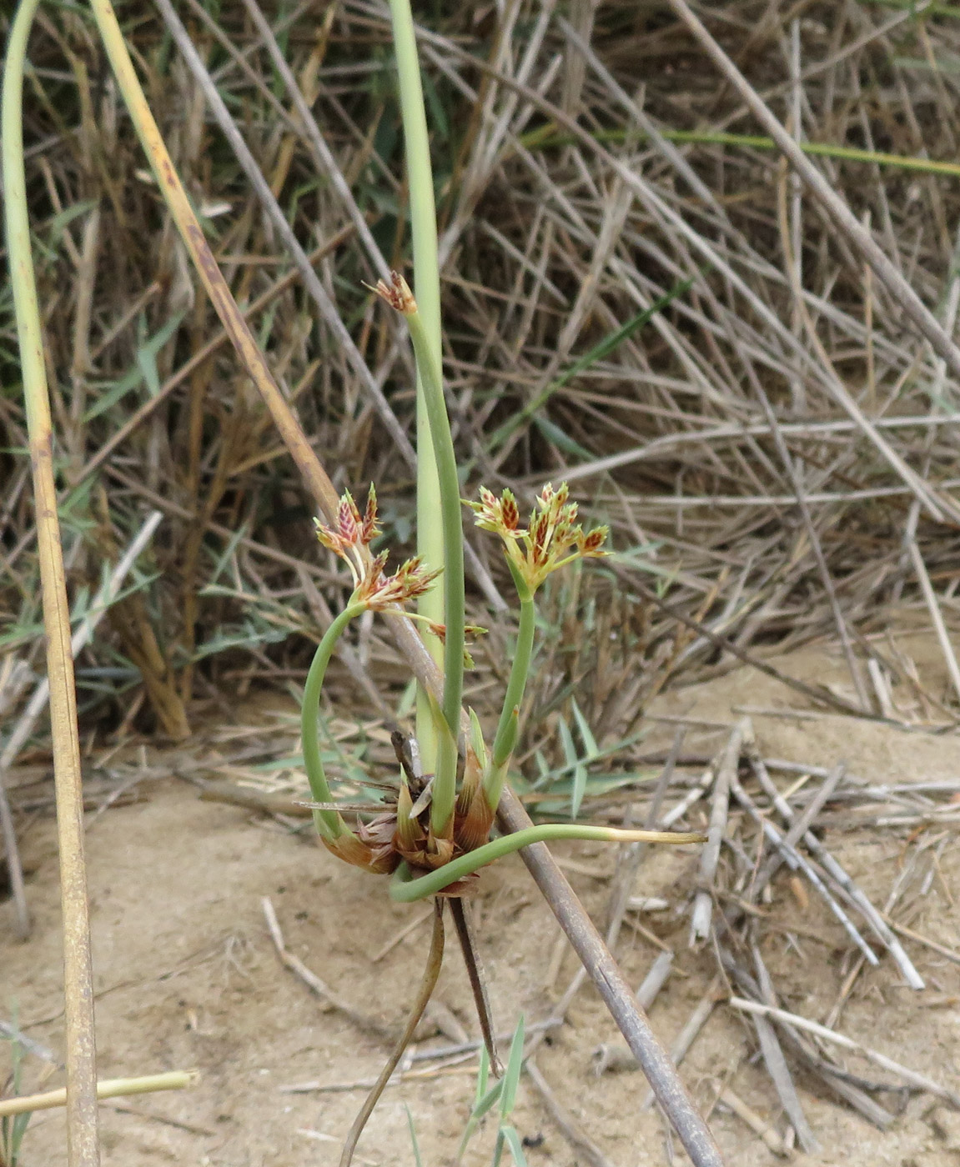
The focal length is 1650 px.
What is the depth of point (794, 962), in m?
0.465
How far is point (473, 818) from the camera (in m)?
0.310
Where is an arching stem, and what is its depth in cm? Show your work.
Pixel: (510, 846)
Endpoints: (390, 881), (703, 834)
Size in pixels = √((703 - 390)² + (881 - 834)²) = 317 px
Real size ≈ 5.7 cm
Distance from the camera = focal length · real size / size in pixels = 1650 · 5.7 / 317 = 29.7 cm
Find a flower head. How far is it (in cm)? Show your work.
Pixel: (540, 533)
Endpoints: (469, 504), (605, 553)
Size in pixels = √((605 - 469)² + (553 - 504)²) = 145 px
Real size ≈ 2.6 cm
Distance from the camera = focal length · real size / size in pixels = 1650 · 2.6 / 145 = 29.6 cm
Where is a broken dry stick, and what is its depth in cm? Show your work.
Pixel: (842, 880)
Endpoints: (751, 756), (922, 988)
Size in pixels = √((922 - 751)² + (988 - 756)²) = 288 px
Real size ≈ 8.1 cm
Distance from the camera = focal length · real size / size in pixels = 1650 · 8.1 / 288 = 46.4 cm
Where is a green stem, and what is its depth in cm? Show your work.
Pixel: (452, 566)
Endpoints: (419, 314), (443, 828)
Size in pixels = √((443 - 419)² + (828 - 314)²) = 515 px
Real size ≈ 8.7 cm
Distance from the camera = focal length · real size / size in pixels = 1650 · 8.7 / 515 = 27.9 cm
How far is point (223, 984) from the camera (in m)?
0.470
